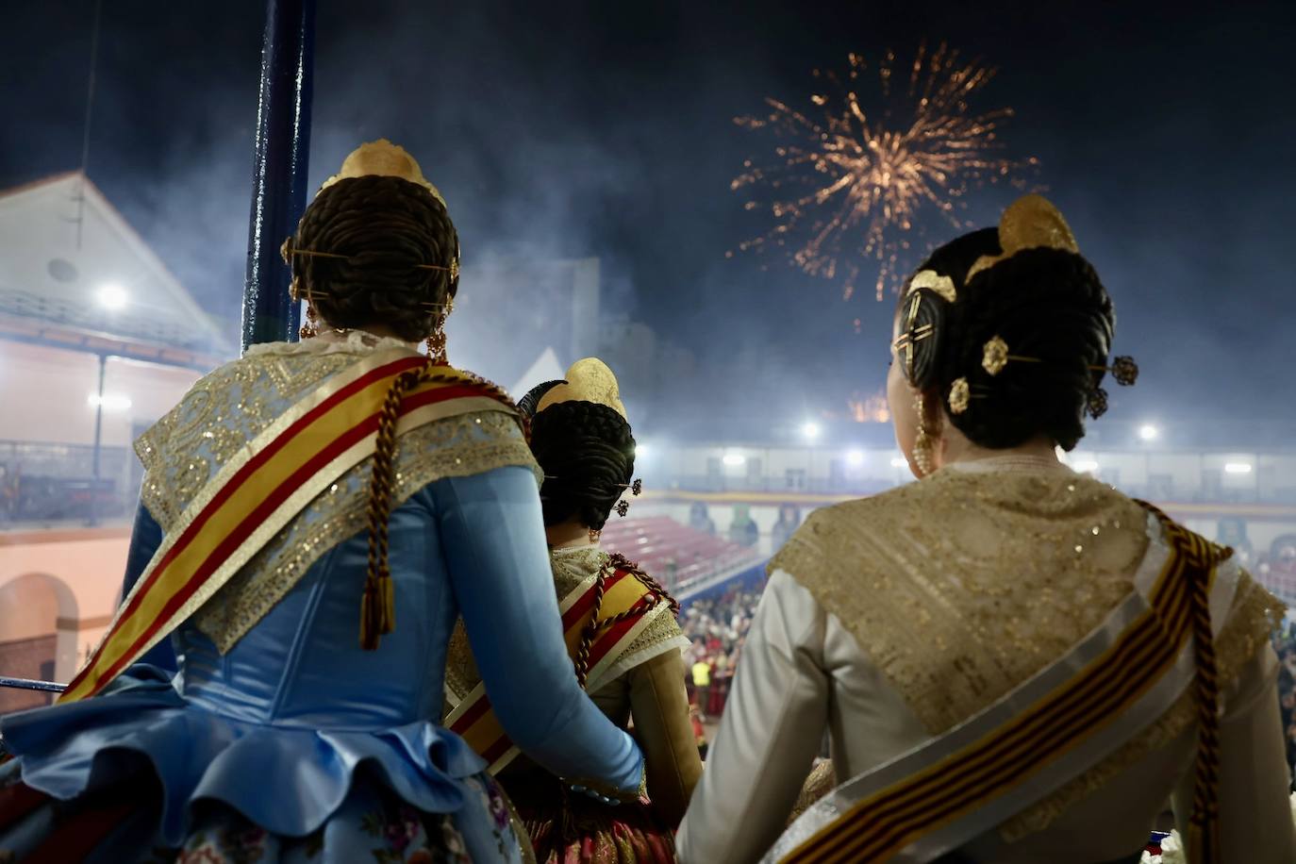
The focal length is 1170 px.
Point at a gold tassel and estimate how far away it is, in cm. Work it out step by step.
Location: (377, 610)
Edges: (371, 651), (384, 568)
Span in the image = √((384 - 371)² + (651 - 568)²) = 84 px
Physical span ≈ 8.6 cm
Depth = focal length · physical span / span in the image = 1170 · 8.6 / 84 = 119.8 cm
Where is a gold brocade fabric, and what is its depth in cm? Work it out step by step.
Location: (991, 593)
Edges: (786, 547), (1252, 652)
Span in the image = √((1252 - 786)² + (652 - 547)²) = 478 px
Physical span ≈ 46.6 cm
Depth = focal length · physical span / span in the image = 1170 · 46.6 / 478 = 114.1 cm
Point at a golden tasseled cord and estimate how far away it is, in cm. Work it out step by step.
Location: (381, 499)
Edges: (360, 646), (428, 364)
Span in the image = √((428 - 360)² + (646 - 364)²) = 290 px
Physical span ≈ 30.3 cm
Depth = focal length · physical span / span in the image = 1170 · 30.3 / 290 = 122.2 cm
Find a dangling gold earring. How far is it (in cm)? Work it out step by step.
Location: (922, 440)
Edges: (921, 392), (924, 475)
Span in the image = √((924 - 921)² + (475 - 392)²) = 83 px
Physical span ≈ 9.2 cm
Depth = focal length · physical span / span in the image = 1170 · 9.2 / 83 = 129.7 cm
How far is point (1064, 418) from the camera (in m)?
1.214
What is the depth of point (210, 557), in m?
1.267
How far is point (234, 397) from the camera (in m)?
1.338
